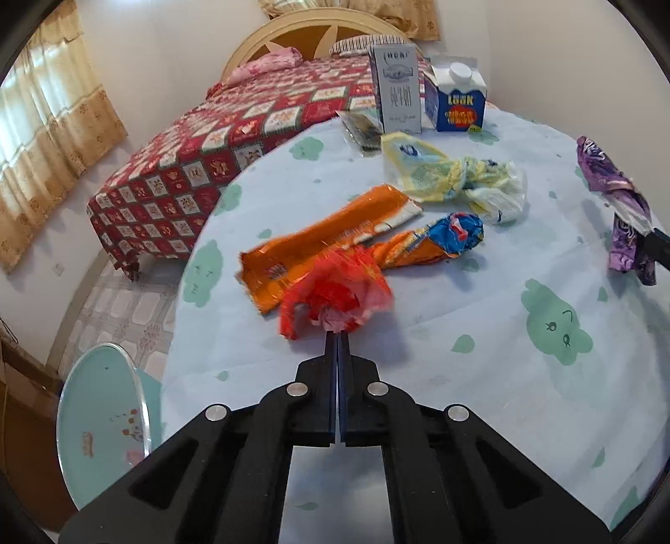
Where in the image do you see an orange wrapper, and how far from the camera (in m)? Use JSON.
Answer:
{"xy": [318, 243], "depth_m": 0.184}

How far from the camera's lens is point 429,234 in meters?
0.151

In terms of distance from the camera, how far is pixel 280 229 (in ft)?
0.700

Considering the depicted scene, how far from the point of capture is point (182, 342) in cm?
15.9

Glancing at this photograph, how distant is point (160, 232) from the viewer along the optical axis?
2.770 ft

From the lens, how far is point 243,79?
59.52 inches

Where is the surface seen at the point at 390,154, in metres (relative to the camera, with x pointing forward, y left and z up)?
(0.212, -0.050, 0.109)

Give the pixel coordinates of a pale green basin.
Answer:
(101, 414)

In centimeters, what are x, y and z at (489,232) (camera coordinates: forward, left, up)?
(17.5, -12.1, 3.3)

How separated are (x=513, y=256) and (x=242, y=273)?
19.2cm

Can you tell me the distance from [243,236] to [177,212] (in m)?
0.719

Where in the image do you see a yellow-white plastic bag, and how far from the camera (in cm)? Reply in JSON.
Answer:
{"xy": [457, 180], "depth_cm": 17.8}

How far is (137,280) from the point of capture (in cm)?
120.6

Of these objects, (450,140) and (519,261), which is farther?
(450,140)

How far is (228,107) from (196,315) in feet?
3.305

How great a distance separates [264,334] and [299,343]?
23 millimetres

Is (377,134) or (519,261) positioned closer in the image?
(519,261)

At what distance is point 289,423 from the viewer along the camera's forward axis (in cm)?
6.5

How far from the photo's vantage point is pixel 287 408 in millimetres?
68

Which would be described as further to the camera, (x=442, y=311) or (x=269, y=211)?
(x=269, y=211)
